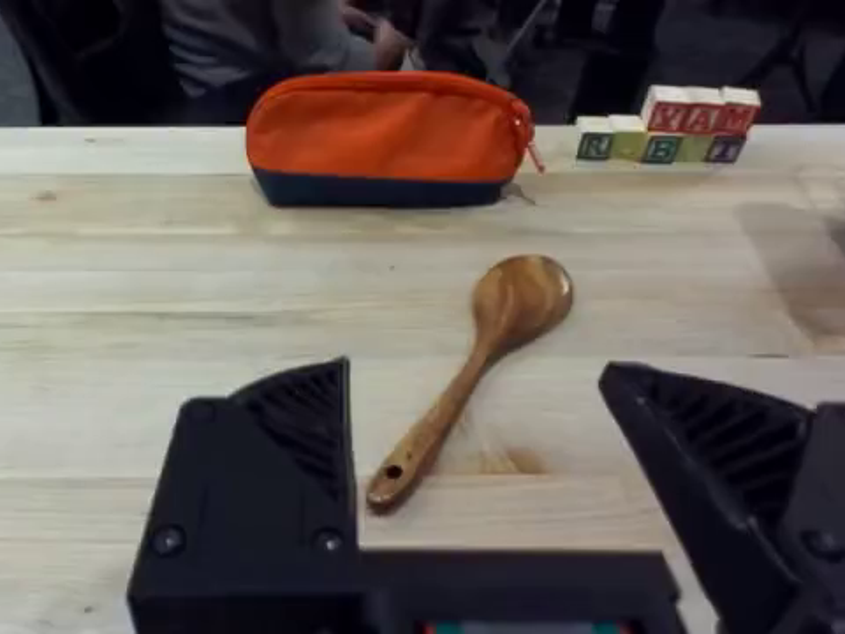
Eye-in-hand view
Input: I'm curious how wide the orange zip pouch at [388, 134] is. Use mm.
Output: Approx. 108 mm.
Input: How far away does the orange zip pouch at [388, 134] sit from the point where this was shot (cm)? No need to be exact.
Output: Approx. 52 cm.
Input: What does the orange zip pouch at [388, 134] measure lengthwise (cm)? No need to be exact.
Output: Approx. 24 cm.
